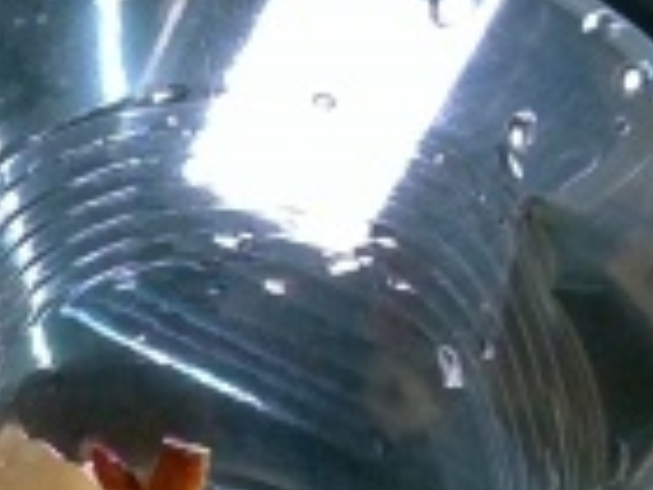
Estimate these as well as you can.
Q: Say how far the surface at column 160, row 366 is from the surface at column 151, row 315.
A: 0.7 cm
Q: Tell me the depth offset from the surface at column 576, row 240 to the surface at column 235, row 329.
Options: 6.3 cm | 10.3 cm | 2.4 cm | 3.9 cm
A: 2.4 cm
Q: In the actual world, the surface at column 576, row 240 is how far from the surface at column 240, row 291?
Options: 3.9 cm | 2.4 cm
A: 3.9 cm
Q: Could you tell me how far apart the surface at column 235, row 329 and the surface at column 384, row 240 really are?
Options: 3.9 cm | 2.1 cm
A: 2.1 cm
Q: please estimate depth for the surface at column 384, row 240
Options: 16.9 cm | 11.6 cm
A: 11.6 cm
Q: Could you estimate how far the surface at column 160, row 366 is from the camera?
Options: 12.2 cm | 7.7 cm | 4.9 cm
A: 12.2 cm
Q: Along the viewing direction, how far away is the surface at column 216, row 385?
Options: 21.0 cm | 35.1 cm | 12.6 cm
A: 12.6 cm
